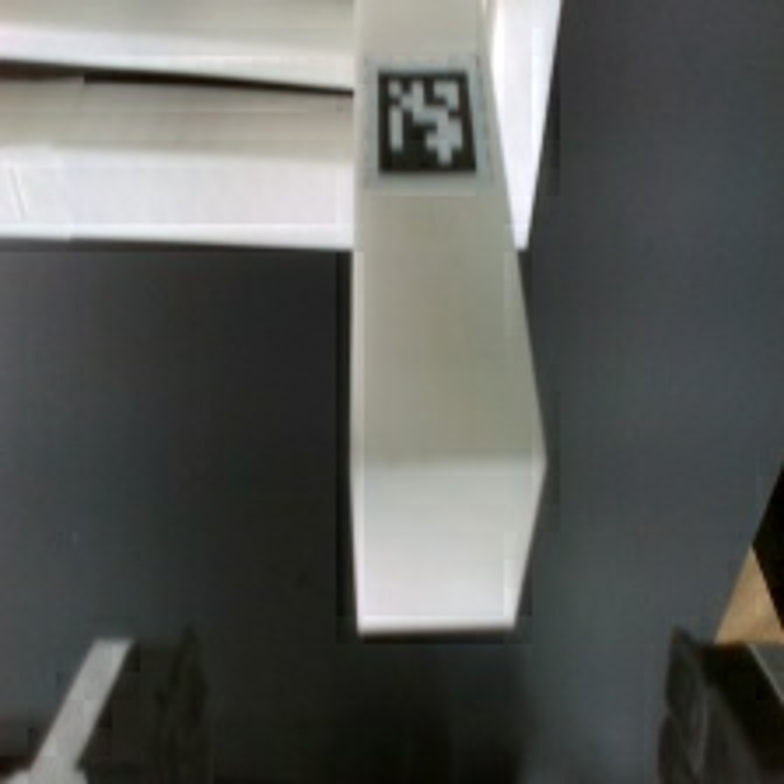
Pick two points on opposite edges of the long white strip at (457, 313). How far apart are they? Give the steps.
True span ~ 3.0 cm
Edge pixels: (355, 317), (523, 312)
Span in pixels = sqrt((523 - 355)**2 + (317 - 312)**2) = 168 px
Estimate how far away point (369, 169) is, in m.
0.114
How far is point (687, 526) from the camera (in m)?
0.326
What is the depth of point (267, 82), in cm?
20.9
